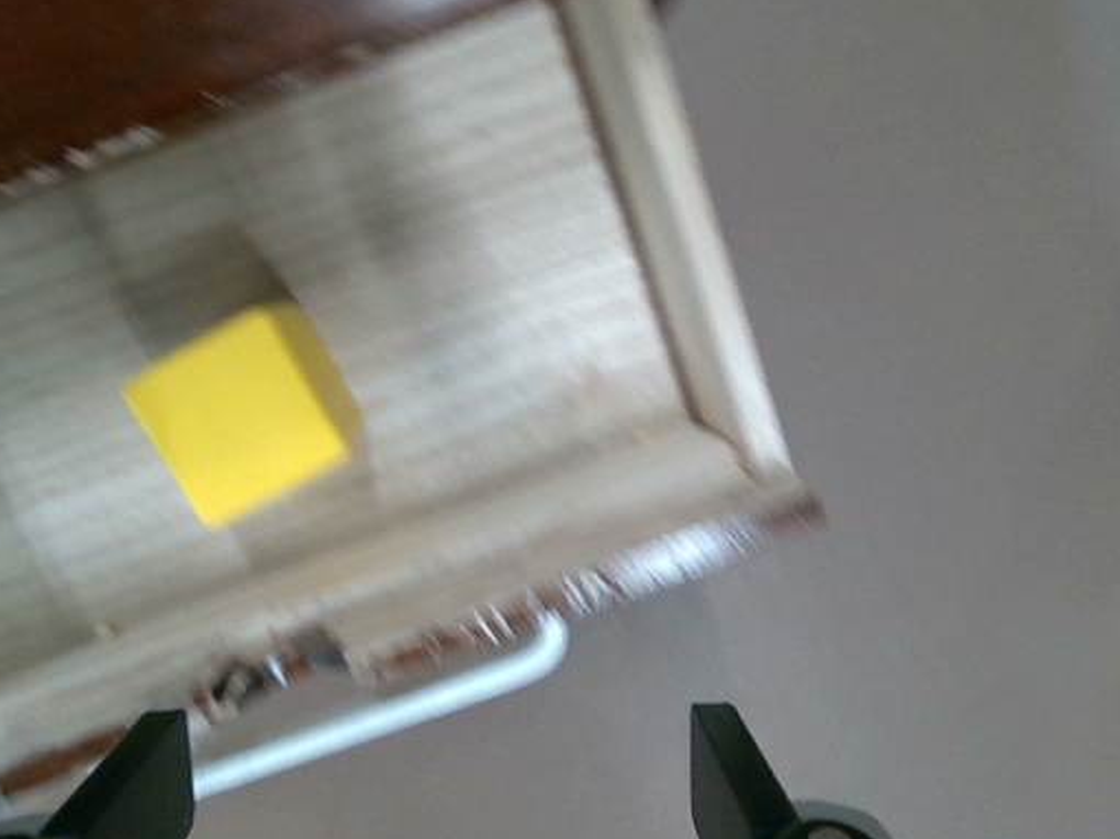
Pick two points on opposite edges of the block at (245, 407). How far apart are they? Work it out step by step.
True span ≈ 5.0 cm
Edge pixels: (205, 336), (291, 489)
Span in pixels = √((291 - 205)² + (489 - 336)²) = 176 px
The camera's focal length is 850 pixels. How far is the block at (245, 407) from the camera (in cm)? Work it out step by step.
Depth = focal length × true span / span in pixels = 850 × 5.0 / 176 = 24.1 cm
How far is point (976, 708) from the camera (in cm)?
43.8
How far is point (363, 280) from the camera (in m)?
0.29
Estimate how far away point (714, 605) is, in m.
0.43
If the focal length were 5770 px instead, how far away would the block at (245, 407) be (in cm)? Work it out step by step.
Depth = focal length × true span / span in pixels = 5770 × 5.0 / 176 = 163.9 cm
